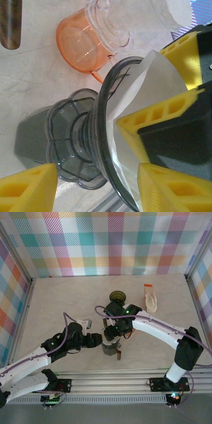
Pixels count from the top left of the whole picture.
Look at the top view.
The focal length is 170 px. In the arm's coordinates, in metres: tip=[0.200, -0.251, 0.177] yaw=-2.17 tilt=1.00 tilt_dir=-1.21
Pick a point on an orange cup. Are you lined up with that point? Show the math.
Orange cup: at (81, 49)
Spot straight below the gripper: (97, 172)
Gap right in the picture ≈ 0.081 m, ignoring height (the point only appears left of the landing spot because of the viewpoint)
Gap up in the picture ≈ 0.186 m
Picture right, in the arm's axes = (cos(yaw), sin(yaw)) = (cos(-2.17), sin(-2.17)) = (-0.564, -0.826)
Picture up, in the arm's axes = (-sin(yaw), cos(yaw)) = (0.826, -0.564)
Move = gap right * picture right + gap up * picture up = 0.081 * (-0.564, -0.826) + 0.186 * (0.826, -0.564) = (0.108, -0.172) m
Goal = tip + move = (0.200, -0.251) + (0.108, -0.172) = (0.308, -0.423) m
Distance to move = sqrt(0.108^2 + (-0.172)^2) = 0.203 m
Lined up (within 0.02 m)? 0.203 >= 0.02, so no
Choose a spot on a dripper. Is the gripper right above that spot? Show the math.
Dripper: at (70, 150)
Spot straight below the gripper: (97, 172)
Gap right in the picture ≈ 0.021 m, ignoring height (the point only appears left of the landing spot because of the viewpoint)
Gap up in the picture ≈ 0.015 m
Picture right, in the arm's axes = (cos(yaw), sin(yaw)) = (cos(-2.17), sin(-2.17)) = (-0.564, -0.826)
Picture up, in the arm's axes = (-sin(yaw), cos(yaw)) = (0.826, -0.564)
Move = gap right * picture right + gap up * picture up = 0.021 * (-0.564, -0.826) + 0.015 * (0.826, -0.564) = (0.001, -0.026) m
Goal = tip + move = (0.200, -0.251) + (0.001, -0.026) = (0.201, -0.277) m
Distance to move = sqrt(0.001^2 + (-0.026)^2) = 0.026 m
Lined up (within 0.02 m)? 0.026 >= 0.02, so no
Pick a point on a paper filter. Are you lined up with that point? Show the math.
Paper filter: at (147, 88)
Spot straight below the gripper: (97, 172)
Gap right in the picture ≈ 0.028 m
Gap up in the picture ≈ 0.051 m
Picture right, in the arm's axes = (cos(yaw), sin(yaw)) = (cos(-2.17), sin(-2.17)) = (-0.564, -0.826)
Picture up, in the arm's axes = (-sin(yaw), cos(yaw)) = (0.826, -0.564)
Move = gap right * picture right + gap up * picture up = 0.028 * (-0.564, -0.826) + 0.051 * (0.826, -0.564) = (0.026, -0.052) m
Goal = tip + move = (0.200, -0.251) + (0.026, -0.052) = (0.226, -0.303) m
Distance to move = sqrt(0.026^2 + (-0.052)^2) = 0.058 m
Lined up (within 0.02 m)? 0.058 >= 0.02, so no
